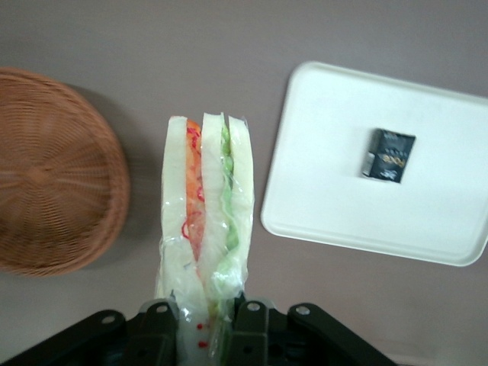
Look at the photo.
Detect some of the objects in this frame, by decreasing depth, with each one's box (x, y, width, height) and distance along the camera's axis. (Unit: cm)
- white plastic tray: [262, 63, 226, 203]; 47.0 cm
- brown wicker basket: [0, 68, 130, 208]; 45.1 cm
- small black packet: [362, 129, 54, 54]; 42.8 cm

